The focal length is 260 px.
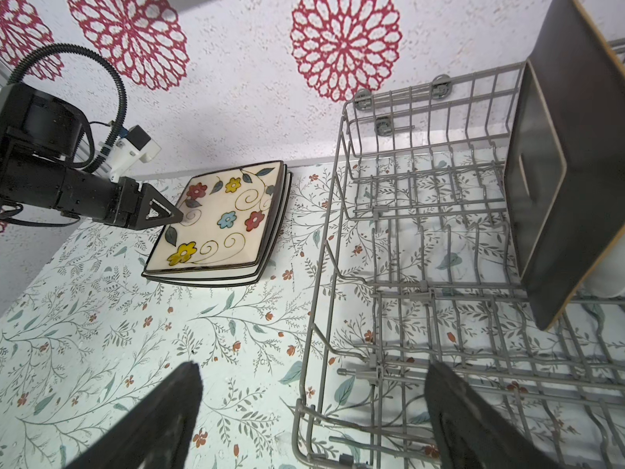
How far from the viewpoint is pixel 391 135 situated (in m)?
0.471

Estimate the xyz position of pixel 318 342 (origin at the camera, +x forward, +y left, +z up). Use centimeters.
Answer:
(32.0, -0.7, -12.2)

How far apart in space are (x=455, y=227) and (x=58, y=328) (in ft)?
2.213

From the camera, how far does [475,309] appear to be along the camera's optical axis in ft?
0.940

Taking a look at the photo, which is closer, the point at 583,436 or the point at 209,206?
the point at 583,436

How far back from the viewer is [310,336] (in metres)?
0.226

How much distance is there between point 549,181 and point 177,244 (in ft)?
1.582

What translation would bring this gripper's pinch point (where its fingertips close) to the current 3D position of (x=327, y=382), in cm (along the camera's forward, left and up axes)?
(19.7, -1.7, -10.3)

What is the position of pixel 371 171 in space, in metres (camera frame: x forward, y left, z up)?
(0.456, -0.103, 0.103)

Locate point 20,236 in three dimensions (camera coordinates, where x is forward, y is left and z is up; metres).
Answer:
(0.625, 0.693, -0.003)

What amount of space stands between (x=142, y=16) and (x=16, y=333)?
0.587 metres

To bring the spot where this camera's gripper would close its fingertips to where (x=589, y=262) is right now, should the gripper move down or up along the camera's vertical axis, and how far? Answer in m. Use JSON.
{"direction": "up", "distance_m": 0.032}

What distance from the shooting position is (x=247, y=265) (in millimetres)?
359

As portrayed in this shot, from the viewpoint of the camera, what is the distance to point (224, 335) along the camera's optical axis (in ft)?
1.194

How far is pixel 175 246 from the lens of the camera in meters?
0.447

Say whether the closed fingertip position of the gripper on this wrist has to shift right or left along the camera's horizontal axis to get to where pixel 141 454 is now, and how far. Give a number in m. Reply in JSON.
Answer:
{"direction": "left", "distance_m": 0.042}

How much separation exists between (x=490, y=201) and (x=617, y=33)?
0.241m

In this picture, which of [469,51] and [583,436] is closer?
[583,436]

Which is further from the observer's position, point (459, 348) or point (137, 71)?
point (137, 71)

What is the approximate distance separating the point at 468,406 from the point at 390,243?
0.302 metres

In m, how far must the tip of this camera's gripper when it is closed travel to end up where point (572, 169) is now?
0.188

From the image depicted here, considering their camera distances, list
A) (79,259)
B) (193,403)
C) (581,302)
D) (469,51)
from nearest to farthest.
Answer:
(193,403) → (581,302) → (469,51) → (79,259)

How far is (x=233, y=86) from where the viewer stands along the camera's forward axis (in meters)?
0.494

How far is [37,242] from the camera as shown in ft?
2.148

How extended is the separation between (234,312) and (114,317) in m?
0.232

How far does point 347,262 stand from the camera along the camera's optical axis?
0.371 metres

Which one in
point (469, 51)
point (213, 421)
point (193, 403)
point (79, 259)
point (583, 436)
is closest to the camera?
point (193, 403)
